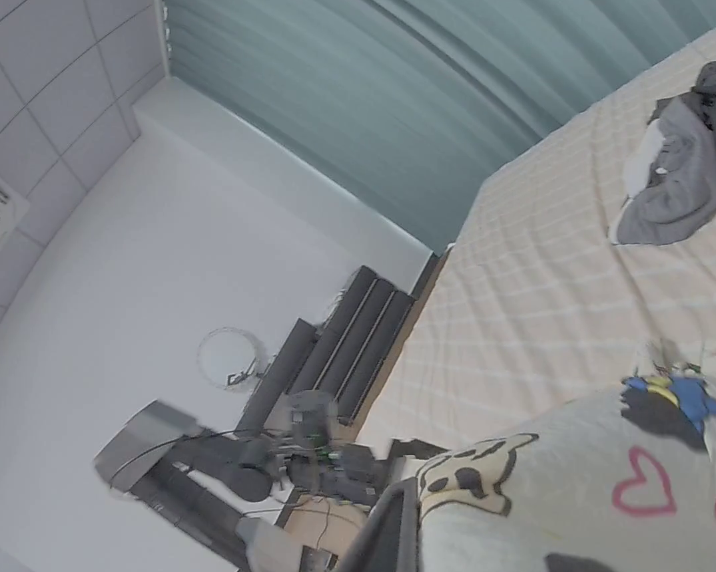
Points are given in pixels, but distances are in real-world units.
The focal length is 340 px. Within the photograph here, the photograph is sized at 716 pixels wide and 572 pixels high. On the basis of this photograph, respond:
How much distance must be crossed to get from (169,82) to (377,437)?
3.284 meters

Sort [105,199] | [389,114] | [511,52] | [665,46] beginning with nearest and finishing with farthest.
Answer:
[665,46], [511,52], [389,114], [105,199]

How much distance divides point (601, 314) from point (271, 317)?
8.697 ft

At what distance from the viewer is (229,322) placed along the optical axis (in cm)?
278.6

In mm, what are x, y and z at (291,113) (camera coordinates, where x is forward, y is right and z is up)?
(2392, -510, 1255)

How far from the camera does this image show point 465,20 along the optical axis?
123.1 cm

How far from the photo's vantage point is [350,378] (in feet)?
8.550

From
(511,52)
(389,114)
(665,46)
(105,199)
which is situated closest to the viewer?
(665,46)

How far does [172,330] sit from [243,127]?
1757mm

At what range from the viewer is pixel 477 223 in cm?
135.7

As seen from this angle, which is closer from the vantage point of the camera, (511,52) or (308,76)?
(511,52)

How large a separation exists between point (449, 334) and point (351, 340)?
1733mm

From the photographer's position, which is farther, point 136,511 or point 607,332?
point 136,511

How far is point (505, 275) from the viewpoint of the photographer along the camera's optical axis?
2.968 ft

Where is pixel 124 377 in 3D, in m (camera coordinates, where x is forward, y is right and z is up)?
(2.460, -1.882, -0.695)

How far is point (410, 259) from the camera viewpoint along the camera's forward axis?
2.987 meters

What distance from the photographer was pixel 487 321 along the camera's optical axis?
85.1 cm

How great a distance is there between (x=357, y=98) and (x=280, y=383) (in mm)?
1995

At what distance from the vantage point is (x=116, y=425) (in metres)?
2.354

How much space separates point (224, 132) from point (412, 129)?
166.2cm

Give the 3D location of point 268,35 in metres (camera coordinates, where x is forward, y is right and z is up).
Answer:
(1.850, -0.594, 1.527)

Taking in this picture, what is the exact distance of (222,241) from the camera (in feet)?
9.535

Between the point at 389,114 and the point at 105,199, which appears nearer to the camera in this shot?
the point at 389,114
